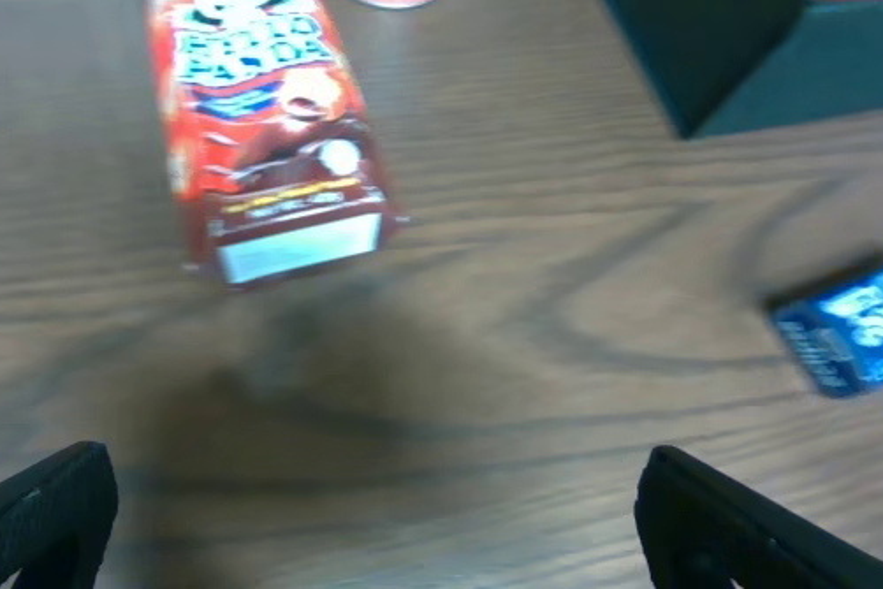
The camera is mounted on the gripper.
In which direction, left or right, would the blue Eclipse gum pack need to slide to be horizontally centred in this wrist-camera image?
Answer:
left
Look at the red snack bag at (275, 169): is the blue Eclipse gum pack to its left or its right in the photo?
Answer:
right
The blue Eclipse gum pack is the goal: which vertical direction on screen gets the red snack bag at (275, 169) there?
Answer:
down
